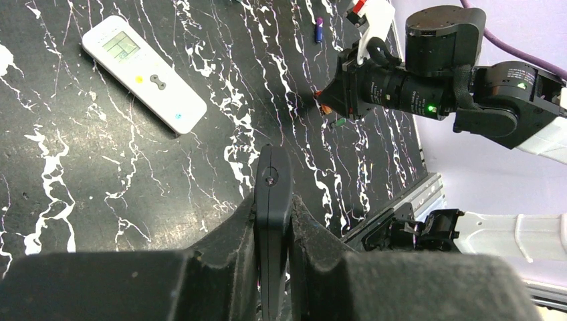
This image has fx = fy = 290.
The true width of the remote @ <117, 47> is 5.0 centimetres.
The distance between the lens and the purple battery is 50.9 centimetres.
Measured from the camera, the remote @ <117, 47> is 28.3 centimetres away.
